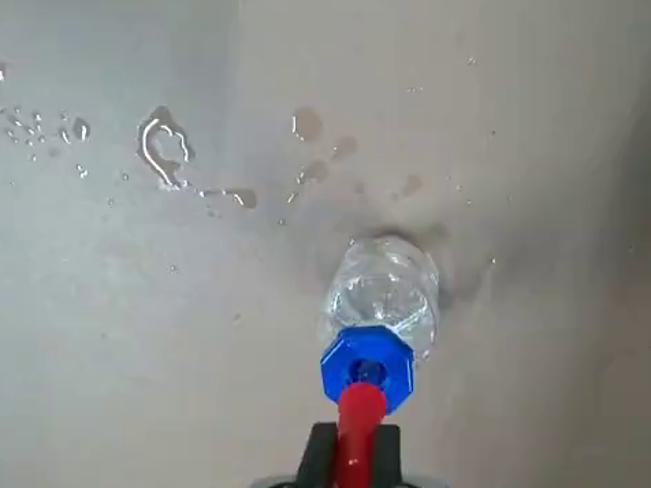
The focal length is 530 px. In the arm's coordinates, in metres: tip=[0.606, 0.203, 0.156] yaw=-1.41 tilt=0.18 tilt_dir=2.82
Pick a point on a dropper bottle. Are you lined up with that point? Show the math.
Dropper bottle: pixel (382, 293)
Spot straight below the gripper: (372, 388)
Gap right in the image ≈ -0.001 m
Gap up in the image ≈ 0.017 m
Image right, in the arm's axes = (cos(yaw), sin(yaw)) = (cos(-1.41), sin(-1.41)) = (0.160, -0.987)
Image up, in the arm's axes = (-sin(yaw), cos(yaw)) = (0.987, 0.160)
Move = gap right * image right + gap up * image up = -0.001 * (0.160, -0.987) + 0.017 * (0.987, 0.160) = (0.017, 0.004) m
Target = tip + move = (0.606, 0.203) + (0.017, 0.004) = (0.623, 0.207) m
Length of the move = sqrt(0.017^2 + 0.004^2) = 0.017 m
Lined up (within 0.02 m)? 0.017 < 0.02, so yes
